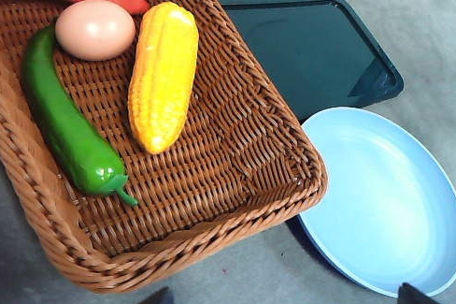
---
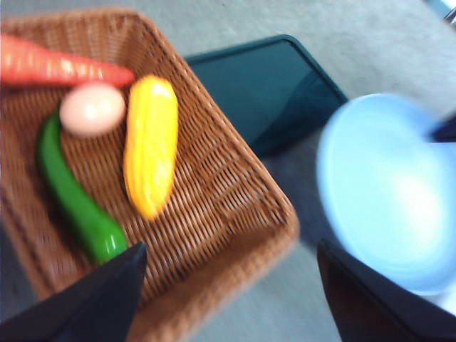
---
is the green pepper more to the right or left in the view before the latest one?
left
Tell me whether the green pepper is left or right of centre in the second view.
left
